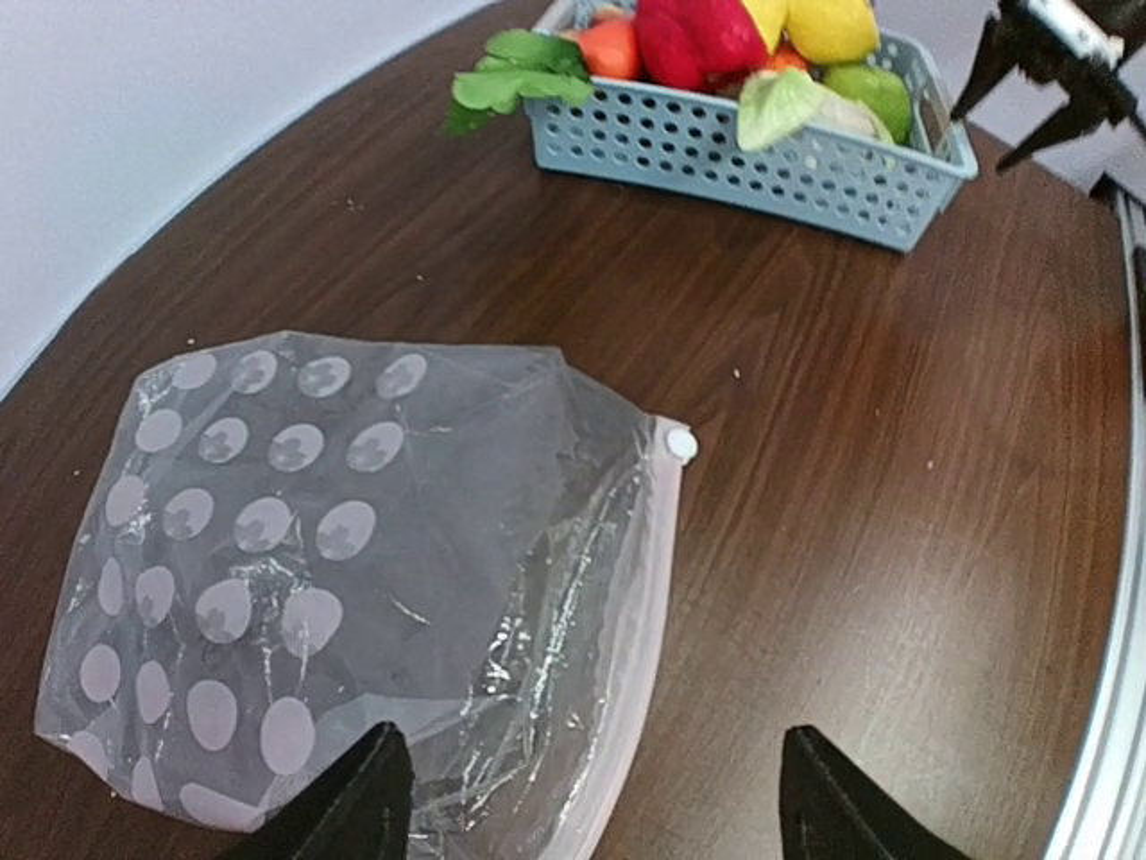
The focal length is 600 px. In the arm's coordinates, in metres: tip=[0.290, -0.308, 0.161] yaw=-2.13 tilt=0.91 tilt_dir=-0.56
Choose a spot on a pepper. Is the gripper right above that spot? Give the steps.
Pepper: at (702, 45)
Where the gripper would land: (593, 751)
Gap right in the image ≈ 0.059 m
Gap up in the image ≈ 0.330 m
Image right, in the arm's axes = (cos(yaw), sin(yaw)) = (cos(-2.13), sin(-2.13)) = (-0.531, -0.848)
Image up, in the arm's axes = (-sin(yaw), cos(yaw)) = (0.848, -0.531)
Move = gap right × image right + gap up × image up = 0.059 × (-0.531, -0.848) + 0.330 × (0.848, -0.531) = (0.249, -0.225) m
New position = tip + move = (0.290, -0.308) + (0.249, -0.225) = (0.539, -0.533) m
Length of the move = √(0.249² + (-0.225)²) = 0.336 m
Lined up (within 0.02 m)? 0.336 ≥ 0.02, so no
